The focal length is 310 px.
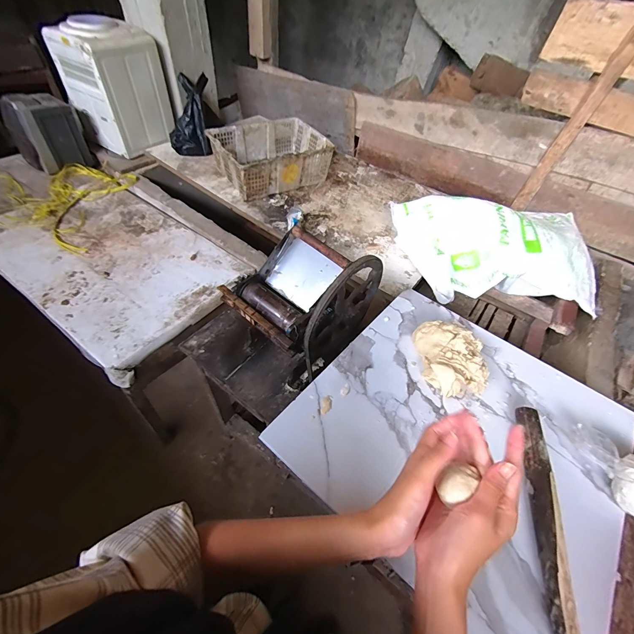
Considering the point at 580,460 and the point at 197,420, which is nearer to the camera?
the point at 580,460

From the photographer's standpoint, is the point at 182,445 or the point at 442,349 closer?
the point at 442,349

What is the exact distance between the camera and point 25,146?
50.54 inches

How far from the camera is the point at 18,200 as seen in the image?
1230mm

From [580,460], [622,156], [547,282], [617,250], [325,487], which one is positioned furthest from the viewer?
[617,250]

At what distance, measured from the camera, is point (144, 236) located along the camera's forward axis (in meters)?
1.17

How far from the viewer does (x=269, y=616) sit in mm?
384

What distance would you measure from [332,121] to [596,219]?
4.260ft

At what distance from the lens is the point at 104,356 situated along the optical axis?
841 mm

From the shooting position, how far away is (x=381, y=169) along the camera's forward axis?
161.1 centimetres

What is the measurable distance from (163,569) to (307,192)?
139.2 cm

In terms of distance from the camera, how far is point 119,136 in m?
1.39

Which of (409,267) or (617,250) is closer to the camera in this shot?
(409,267)

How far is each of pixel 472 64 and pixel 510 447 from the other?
260.7 cm

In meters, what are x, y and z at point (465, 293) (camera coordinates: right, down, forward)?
(0.498, -0.080, 1.051)

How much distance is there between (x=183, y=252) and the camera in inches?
44.89

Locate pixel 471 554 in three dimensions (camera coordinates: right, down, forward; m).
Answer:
(0.125, 0.193, 0.253)

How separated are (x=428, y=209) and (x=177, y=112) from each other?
4.127 feet

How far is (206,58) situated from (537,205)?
1674mm

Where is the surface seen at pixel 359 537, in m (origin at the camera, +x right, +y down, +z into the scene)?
(0.037, 0.192, 0.273)

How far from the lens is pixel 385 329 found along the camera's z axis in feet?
2.23

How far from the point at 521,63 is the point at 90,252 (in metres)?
2.55

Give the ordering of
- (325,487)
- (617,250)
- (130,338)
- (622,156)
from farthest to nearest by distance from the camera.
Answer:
(617,250), (622,156), (130,338), (325,487)
